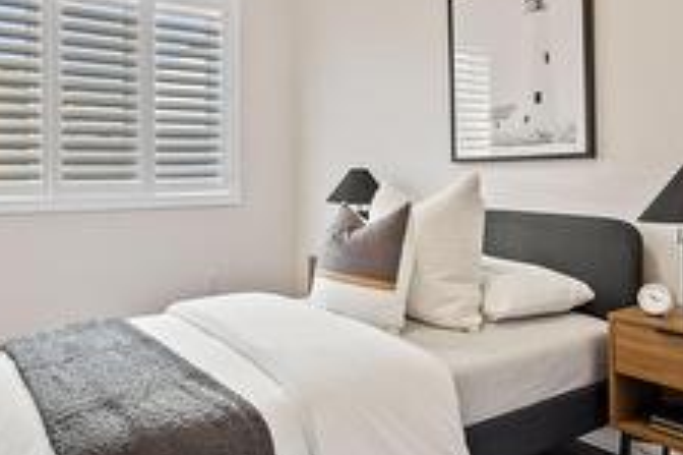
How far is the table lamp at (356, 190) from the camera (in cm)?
350.1
